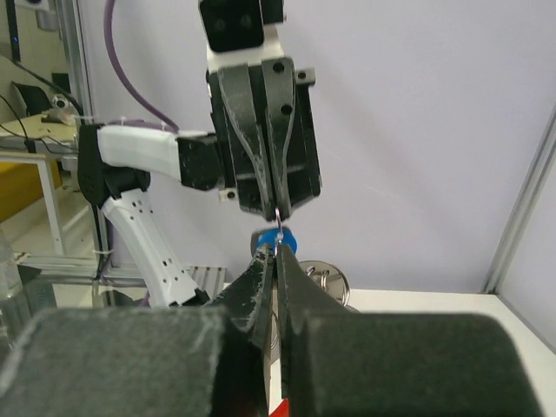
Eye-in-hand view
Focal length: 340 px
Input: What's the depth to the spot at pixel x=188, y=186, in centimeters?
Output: Somewhere near 38.1 cm.
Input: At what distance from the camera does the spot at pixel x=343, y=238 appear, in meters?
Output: Roughly 0.852 m.
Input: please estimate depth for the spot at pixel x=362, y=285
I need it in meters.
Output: 0.914 m, roughly.
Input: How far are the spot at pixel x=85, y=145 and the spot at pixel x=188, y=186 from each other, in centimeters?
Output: 21.9 cm
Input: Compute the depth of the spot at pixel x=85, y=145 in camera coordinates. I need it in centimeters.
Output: 48.8 cm or so.
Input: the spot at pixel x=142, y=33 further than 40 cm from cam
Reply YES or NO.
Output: YES
